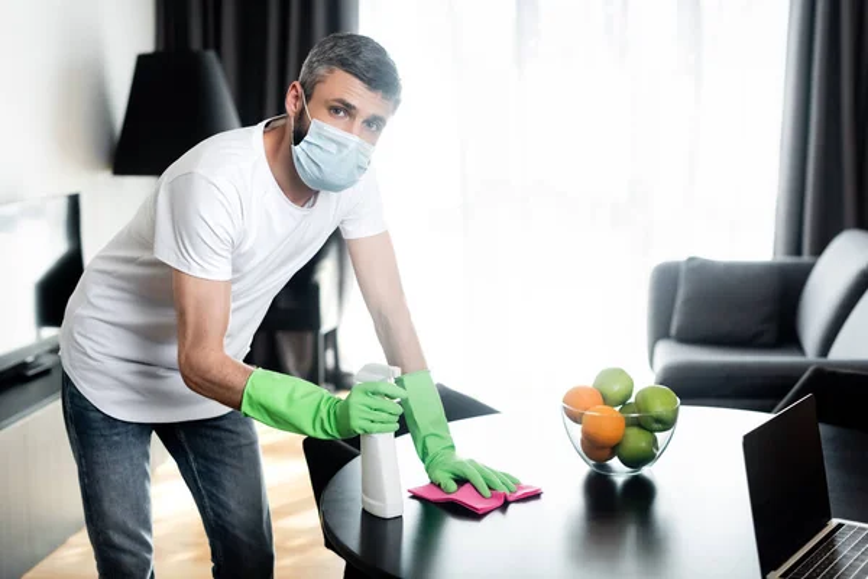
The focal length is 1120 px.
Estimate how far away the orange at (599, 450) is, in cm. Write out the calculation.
Opposite edges: (581, 442), (614, 455)
Real size ≈ 6.1 cm
Size in the image = √((614 - 581)² + (455 - 442)²) = 35 px
Depth = focal length × real size / size in the image = 1120 × 6.1 / 35 = 195.2 cm
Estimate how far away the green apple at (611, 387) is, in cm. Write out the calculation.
Opposite edges: (592, 385), (634, 385)
Real size ≈ 7.2 cm
Size in the image = 634 - 592 = 42 px
Depth = focal length × real size / size in the image = 1120 × 7.2 / 42 = 192.0 cm
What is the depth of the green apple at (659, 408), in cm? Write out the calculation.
Opposite edges: (656, 384), (656, 432)
Real size ≈ 7.9 cm
Size in the image = 432 - 384 = 48 px
Depth = focal length × real size / size in the image = 1120 × 7.9 / 48 = 184.3 cm
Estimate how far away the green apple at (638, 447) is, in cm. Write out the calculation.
Opposite edges: (636, 425), (636, 469)
Real size ≈ 7.3 cm
Size in the image = 469 - 425 = 44 px
Depth = focal length × real size / size in the image = 1120 × 7.3 / 44 = 185.8 cm
